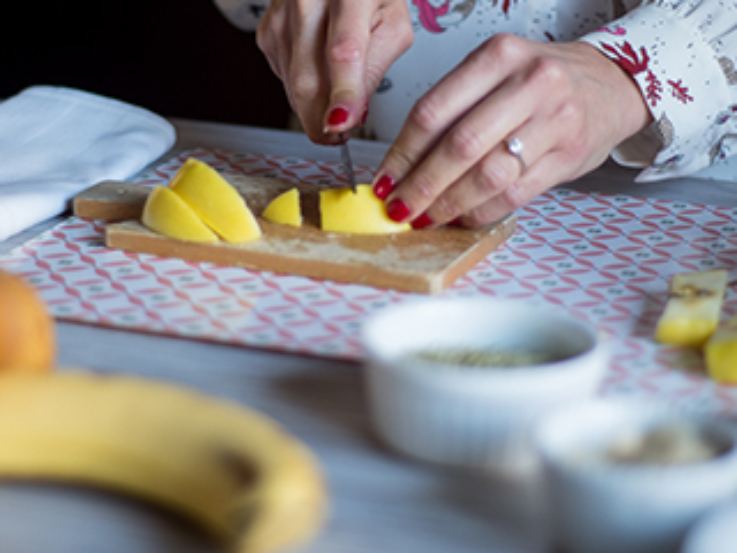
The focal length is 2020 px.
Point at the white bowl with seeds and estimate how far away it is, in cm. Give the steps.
Position in the image: (473, 376)
Edges: (367, 388), (606, 358)
Size in pixels = √((606 − 367)² + (388 − 358)²) = 241 px
Real size ≈ 9.0 cm
Depth = focal length × real size ÷ size in pixels = 2020 × 9.0 ÷ 241 = 75.4 cm
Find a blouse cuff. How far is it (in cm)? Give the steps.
Position in the image: (666, 91)
Edges: (646, 3), (687, 173)
Size in pixels = √((687 − 646)² + (173 − 3)²) = 175 px
Real size ≈ 9.0 cm
Depth = focal length × real size ÷ size in pixels = 2020 × 9.0 ÷ 175 = 103.9 cm
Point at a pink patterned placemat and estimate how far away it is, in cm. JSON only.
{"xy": [537, 268], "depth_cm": 94.8}
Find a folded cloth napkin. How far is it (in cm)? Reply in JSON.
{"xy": [21, 162], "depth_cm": 106.0}
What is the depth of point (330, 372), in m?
0.832
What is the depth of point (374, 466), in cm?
75.3
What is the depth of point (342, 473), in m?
0.748
